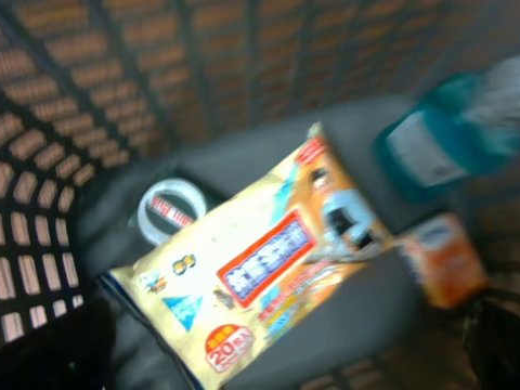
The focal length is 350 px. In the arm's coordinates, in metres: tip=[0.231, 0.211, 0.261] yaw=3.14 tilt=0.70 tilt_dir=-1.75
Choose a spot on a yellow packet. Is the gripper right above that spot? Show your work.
Yellow packet: pixel (267, 260)
Where the gripper would land: (253, 291)
Offset right in the picture ≈ 0.009 m
Offset up in the picture ≈ 0.025 m
Picture right, in the arm's axes = (cos(yaw), sin(yaw)) = (cos(3.14), sin(3.14)) = (-1.000, 0.002)
Picture up, in the arm's axes = (-sin(yaw), cos(yaw)) = (-0.002, -1.000)
Move = offset right * picture right + offset up * picture up = 0.009 * (-1.000, 0.002) + 0.025 * (-0.002, -1.000) = (-0.009, -0.025) m
Goal = tip + move = (0.231, 0.211) + (-0.009, -0.025) = (0.222, 0.186) m
Length of the move = sqrt((-0.009)^2 + (-0.025)^2) = 0.027 m
Lined up (within 0.02 m)? 0.027 >= 0.02, so no
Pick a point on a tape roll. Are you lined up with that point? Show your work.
Tape roll: pixel (173, 206)
Where the gripper would land: (253, 291)
Offset right in the picture ≈ -0.070 m
Offset up in the picture ≈ 0.070 m
Picture right, in the arm's axes = (cos(yaw), sin(yaw)) = (cos(3.14), sin(3.14)) = (-1.000, 0.002)
Picture up, in the arm's axes = (-sin(yaw), cos(yaw)) = (-0.002, -1.000)
Move = offset right * picture right + offset up * picture up = -0.070 * (-1.000, 0.002) + 0.070 * (-0.002, -1.000) = (0.070, -0.070) m
Goal = tip + move = (0.231, 0.211) + (0.070, -0.070) = (0.301, 0.141) m
Length of the move = sqrt(0.070^2 + (-0.070)^2) = 0.099 m
Lined up (within 0.02 m)? 0.099 >= 0.02, so no
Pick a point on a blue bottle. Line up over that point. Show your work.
Blue bottle: pixel (463, 124)
Where the gripper would land: (253, 291)
Offset right in the picture ≈ 0.129 m
Offset up in the picture ≈ 0.110 m
Picture right, in the arm's axes = (cos(yaw), sin(yaw)) = (cos(3.14), sin(3.14)) = (-1.000, 0.002)
Picture up, in the arm's axes = (-sin(yaw), cos(yaw)) = (-0.002, -1.000)
Move = offset right * picture right + offset up * picture up = 0.129 * (-1.000, 0.002) + 0.110 * (-0.002, -1.000) = (-0.129, -0.110) m
Goal = tip + move = (0.231, 0.211) + (-0.129, -0.110) = (0.102, 0.101) m
Length of the move = sqrt((-0.129)^2 + (-0.110)^2) = 0.170 m
Lined up to begin with (within 0.02 m)? 0.170 >= 0.02, so no
